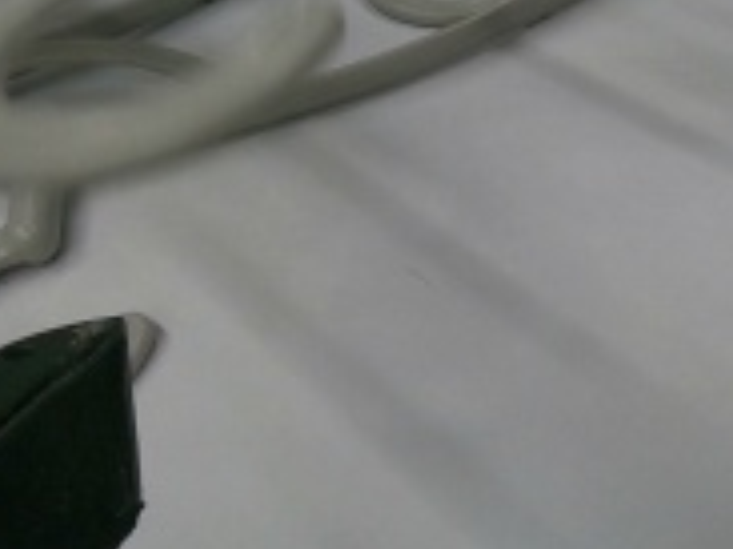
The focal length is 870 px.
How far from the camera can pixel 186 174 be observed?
0.256m

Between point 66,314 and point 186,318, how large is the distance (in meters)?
0.031

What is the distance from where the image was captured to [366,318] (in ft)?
0.696

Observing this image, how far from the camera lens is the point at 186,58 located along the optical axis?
0.911 ft

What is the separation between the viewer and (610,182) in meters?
0.231

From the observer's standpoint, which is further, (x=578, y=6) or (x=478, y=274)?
(x=578, y=6)

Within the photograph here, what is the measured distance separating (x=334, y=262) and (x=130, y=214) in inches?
2.43

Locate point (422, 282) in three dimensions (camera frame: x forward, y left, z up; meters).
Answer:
(0.218, -0.015, -0.002)

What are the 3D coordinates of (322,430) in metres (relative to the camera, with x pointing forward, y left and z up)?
(0.193, 0.009, -0.034)

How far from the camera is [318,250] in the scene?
229mm

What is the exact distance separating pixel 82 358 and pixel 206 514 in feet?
0.373

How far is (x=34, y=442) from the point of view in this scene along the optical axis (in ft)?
0.233

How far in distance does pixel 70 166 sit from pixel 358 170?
3.02 inches

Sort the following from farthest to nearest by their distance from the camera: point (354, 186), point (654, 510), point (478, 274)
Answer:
point (354, 186), point (478, 274), point (654, 510)

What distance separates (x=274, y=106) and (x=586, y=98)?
0.093 m

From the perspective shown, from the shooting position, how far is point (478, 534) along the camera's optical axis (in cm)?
17.1

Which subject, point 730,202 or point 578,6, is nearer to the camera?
point 730,202

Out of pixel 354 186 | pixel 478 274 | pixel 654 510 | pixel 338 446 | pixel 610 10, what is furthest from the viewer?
pixel 610 10

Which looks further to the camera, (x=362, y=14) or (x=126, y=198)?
(x=362, y=14)

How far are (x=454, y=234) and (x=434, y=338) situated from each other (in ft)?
0.112

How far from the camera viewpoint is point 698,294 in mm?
203

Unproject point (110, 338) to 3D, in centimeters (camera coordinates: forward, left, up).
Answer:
(8.2, 2.3, -0.6)

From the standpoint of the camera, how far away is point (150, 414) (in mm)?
202
